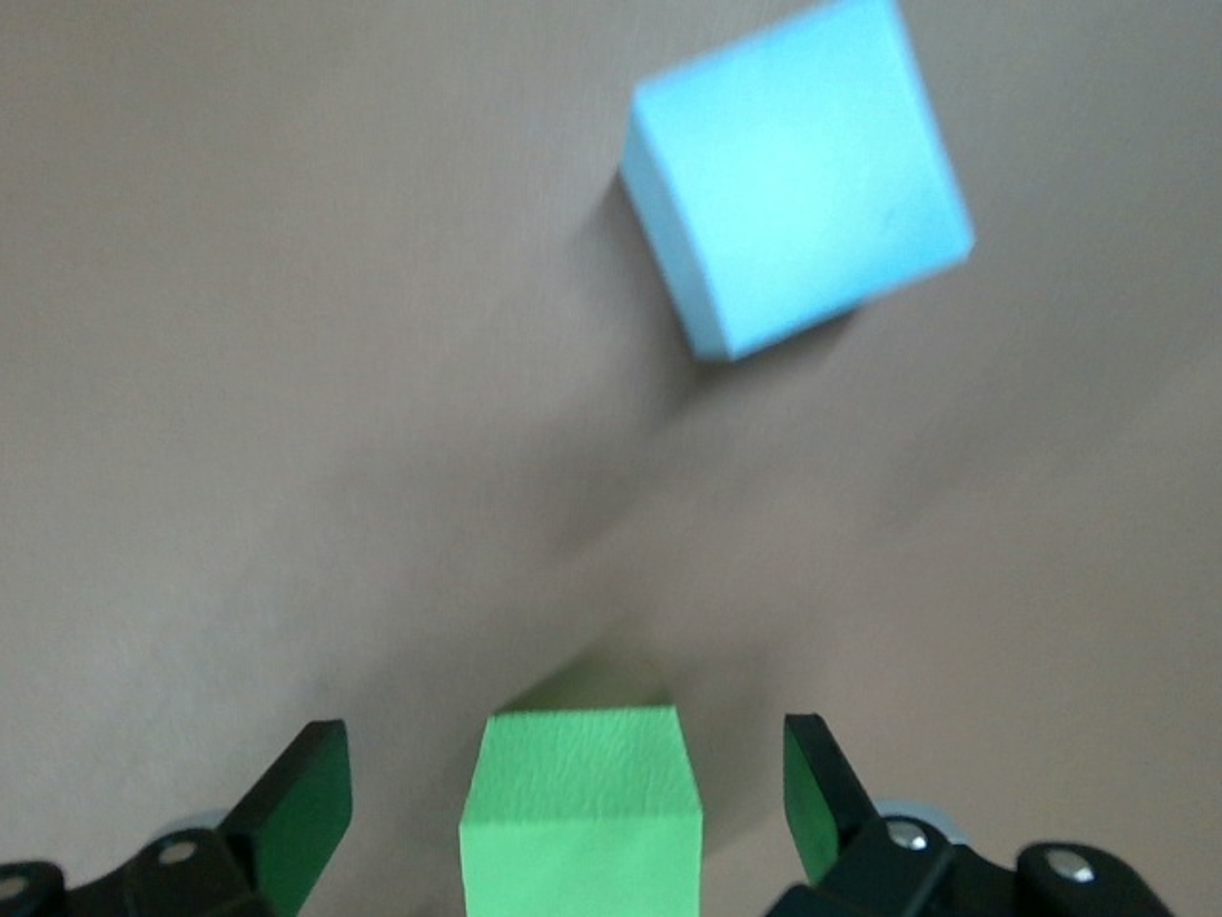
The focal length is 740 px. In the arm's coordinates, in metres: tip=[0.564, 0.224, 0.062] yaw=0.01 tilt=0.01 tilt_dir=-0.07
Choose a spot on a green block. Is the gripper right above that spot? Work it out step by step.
Green block: pixel (583, 820)
Going straight down, the gripper lands at: (576, 625)
Error right in the picture ≈ 0.003 m
Error up in the picture ≈ -0.031 m
Picture right, in the arm's axes = (cos(yaw), sin(yaw)) = (cos(0.01), sin(0.01)) = (1.000, 0.010)
Picture up, in the arm's axes = (-sin(yaw), cos(yaw)) = (-0.010, 1.000)
Move = error right · picture right + error up · picture up = 0.003 · (1.000, 0.010) + (-0.031) · (-0.010, 1.000) = (0.003, -0.031) m
Goal = tip + move = (0.564, 0.224) + (0.003, -0.031) = (0.567, 0.193) m
Length of the move = √(0.003² + (-0.031)²) = 0.031 m
Lined up (within 0.02 m)? 0.031 ≥ 0.02, so no
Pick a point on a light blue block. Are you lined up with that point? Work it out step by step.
Light blue block: pixel (787, 172)
Going straight down, the gripper lands at: (576, 625)
Error right in the picture ≈ 0.051 m
Error up in the picture ≈ 0.121 m
Picture right, in the arm's axes = (cos(yaw), sin(yaw)) = (cos(0.01), sin(0.01)) = (1.000, 0.010)
Picture up, in the arm's axes = (-sin(yaw), cos(yaw)) = (-0.010, 1.000)
Move = error right · picture right + error up · picture up = 0.051 · (1.000, 0.010) + 0.121 · (-0.010, 1.000) = (0.050, 0.122) m
Goal = tip + move = (0.564, 0.224) + (0.050, 0.122) = (0.614, 0.346) m
Length of the move = √(0.050² + 0.122²) = 0.132 m
Lined up (within 0.02 m)? 0.132 ≥ 0.02, so no
